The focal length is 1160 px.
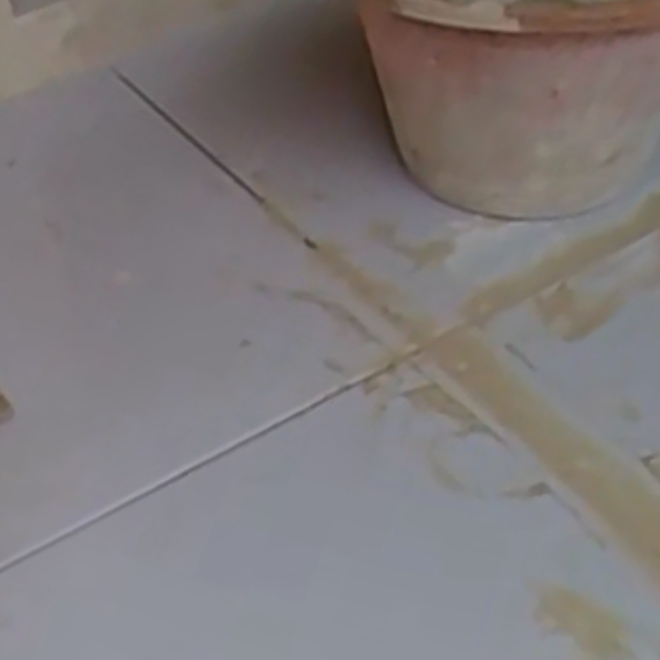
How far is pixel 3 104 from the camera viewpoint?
0.837 metres

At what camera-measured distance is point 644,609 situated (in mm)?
519

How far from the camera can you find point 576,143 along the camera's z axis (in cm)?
66.4

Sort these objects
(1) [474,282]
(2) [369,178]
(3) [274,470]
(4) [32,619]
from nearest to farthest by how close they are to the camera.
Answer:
(4) [32,619] < (3) [274,470] < (1) [474,282] < (2) [369,178]

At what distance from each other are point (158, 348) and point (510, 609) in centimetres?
27.1

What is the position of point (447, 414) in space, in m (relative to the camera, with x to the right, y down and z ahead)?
(0.062, 0.045, 0.611)

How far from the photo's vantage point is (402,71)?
2.282 feet

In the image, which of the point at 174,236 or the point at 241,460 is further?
the point at 174,236

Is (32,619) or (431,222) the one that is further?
(431,222)

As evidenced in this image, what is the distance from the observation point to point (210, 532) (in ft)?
1.828

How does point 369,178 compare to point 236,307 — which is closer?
point 236,307

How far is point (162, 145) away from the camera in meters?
0.823

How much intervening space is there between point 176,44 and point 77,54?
0.074 m

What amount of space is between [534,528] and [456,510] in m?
0.038

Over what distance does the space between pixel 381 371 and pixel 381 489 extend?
0.080 m

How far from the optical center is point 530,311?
2.171 feet

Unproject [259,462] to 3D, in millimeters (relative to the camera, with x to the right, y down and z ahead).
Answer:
(-36, 67, 589)

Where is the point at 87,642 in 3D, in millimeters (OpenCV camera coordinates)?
(-111, 143, 526)

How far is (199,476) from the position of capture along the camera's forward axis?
582 millimetres

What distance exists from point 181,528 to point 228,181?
0.959 ft

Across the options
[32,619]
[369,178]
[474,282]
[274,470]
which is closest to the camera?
[32,619]

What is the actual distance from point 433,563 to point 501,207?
10.12 inches

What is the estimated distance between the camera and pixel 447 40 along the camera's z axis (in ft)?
2.037
